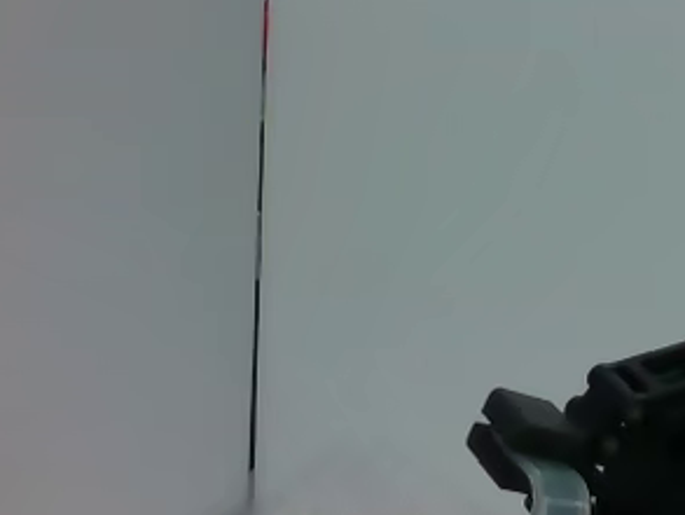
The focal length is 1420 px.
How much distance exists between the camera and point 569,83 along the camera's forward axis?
2.798 feet

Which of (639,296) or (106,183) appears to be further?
(639,296)

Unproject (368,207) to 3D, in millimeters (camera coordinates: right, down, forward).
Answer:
(16, -32, 910)

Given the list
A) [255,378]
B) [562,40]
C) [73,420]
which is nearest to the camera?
[73,420]

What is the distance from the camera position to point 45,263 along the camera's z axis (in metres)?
0.720

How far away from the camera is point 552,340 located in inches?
34.57

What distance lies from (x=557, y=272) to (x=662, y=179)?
3.42 inches

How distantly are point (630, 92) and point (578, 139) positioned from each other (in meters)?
0.042

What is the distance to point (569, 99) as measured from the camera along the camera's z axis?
2.802ft

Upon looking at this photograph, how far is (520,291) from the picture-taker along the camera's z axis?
881 millimetres

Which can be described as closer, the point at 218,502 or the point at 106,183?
the point at 106,183

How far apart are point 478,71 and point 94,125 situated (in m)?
0.250

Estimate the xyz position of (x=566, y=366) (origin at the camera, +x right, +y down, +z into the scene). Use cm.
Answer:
(13.8, 6.7, 87.7)

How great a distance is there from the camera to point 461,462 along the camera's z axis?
0.908 m

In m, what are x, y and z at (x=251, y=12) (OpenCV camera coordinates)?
(-0.058, -0.155, 0.899)

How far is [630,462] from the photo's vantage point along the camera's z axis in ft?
1.339

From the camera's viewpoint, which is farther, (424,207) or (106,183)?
(424,207)

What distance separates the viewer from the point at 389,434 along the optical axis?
92.5 centimetres

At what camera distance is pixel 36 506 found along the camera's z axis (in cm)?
73.3

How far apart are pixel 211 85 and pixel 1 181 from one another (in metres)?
0.207

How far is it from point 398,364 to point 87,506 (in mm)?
230

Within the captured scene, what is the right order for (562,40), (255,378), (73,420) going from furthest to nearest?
(255,378) → (562,40) → (73,420)

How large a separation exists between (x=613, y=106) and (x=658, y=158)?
0.041m
